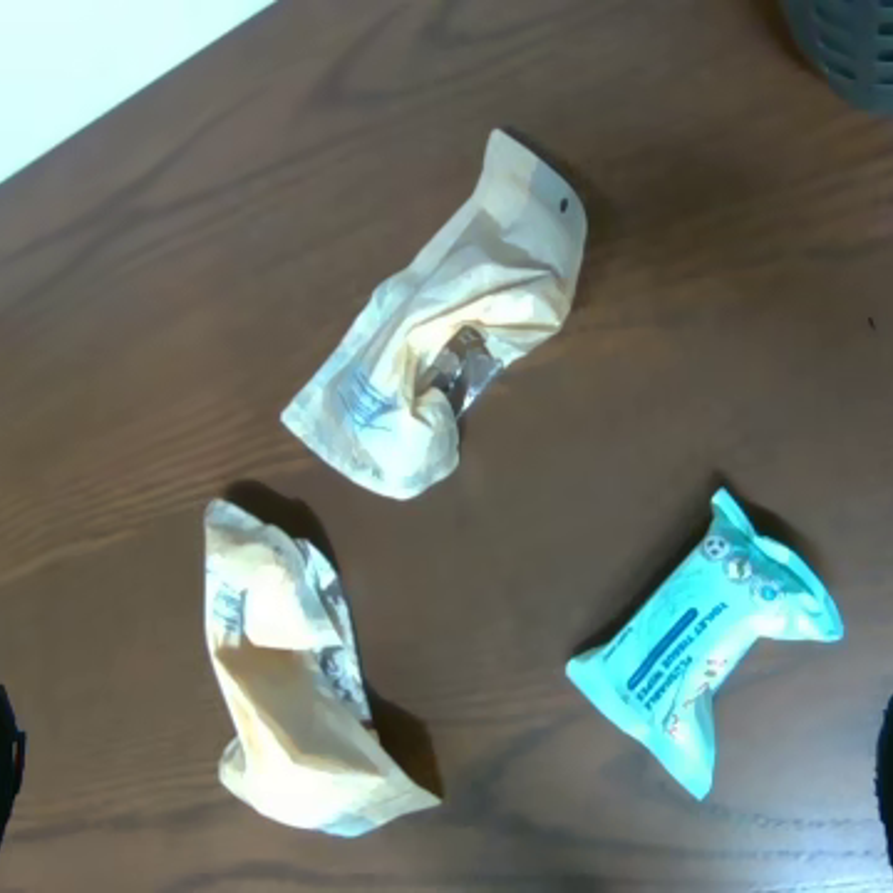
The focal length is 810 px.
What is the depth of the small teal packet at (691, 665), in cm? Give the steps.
Real size ≈ 11.4 cm
Edge pixels: (630, 736), (791, 550)
Size in the image = √((791 − 630)² + (736 − 550)²) = 246 px
Distance = focal length × real size ÷ size in the image = 810 × 11.4 ÷ 246 = 37.5 cm
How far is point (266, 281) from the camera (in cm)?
56.4
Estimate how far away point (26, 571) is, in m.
0.627
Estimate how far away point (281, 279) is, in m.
0.558
